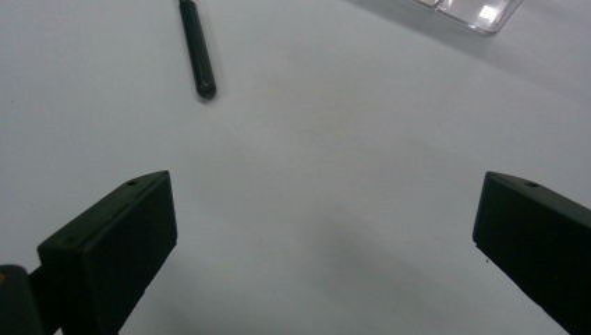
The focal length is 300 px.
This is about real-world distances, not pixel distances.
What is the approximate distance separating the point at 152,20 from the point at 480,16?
0.714 ft

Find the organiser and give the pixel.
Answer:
(473,11)

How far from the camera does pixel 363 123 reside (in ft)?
0.569

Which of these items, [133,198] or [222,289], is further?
[222,289]

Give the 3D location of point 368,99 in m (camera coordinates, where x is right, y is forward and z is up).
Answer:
(0.044, 0.179, 0.040)

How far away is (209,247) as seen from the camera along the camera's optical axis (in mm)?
150

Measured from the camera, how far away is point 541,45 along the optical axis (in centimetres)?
19.2

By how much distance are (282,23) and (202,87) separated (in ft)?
0.242

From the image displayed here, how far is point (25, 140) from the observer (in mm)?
176

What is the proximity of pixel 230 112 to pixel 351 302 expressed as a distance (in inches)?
4.75

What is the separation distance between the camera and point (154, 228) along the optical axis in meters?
0.078

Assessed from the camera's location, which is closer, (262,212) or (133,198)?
(133,198)

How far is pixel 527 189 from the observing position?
7.8cm

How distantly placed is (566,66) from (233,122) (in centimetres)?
20.6

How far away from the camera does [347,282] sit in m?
0.143

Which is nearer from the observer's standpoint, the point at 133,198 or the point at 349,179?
the point at 133,198

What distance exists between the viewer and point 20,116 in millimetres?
182

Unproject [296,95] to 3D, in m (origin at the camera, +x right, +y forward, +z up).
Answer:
(0.001, 0.182, 0.043)
